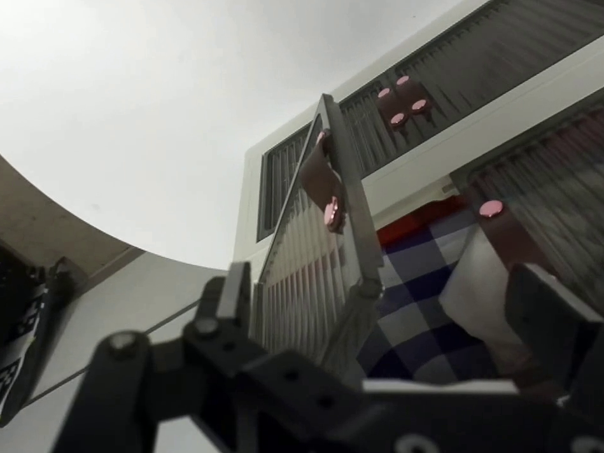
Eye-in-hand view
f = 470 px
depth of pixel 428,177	40.1 cm
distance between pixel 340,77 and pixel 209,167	24.6 cm
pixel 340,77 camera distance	65.6 cm
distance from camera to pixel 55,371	145.5 cm
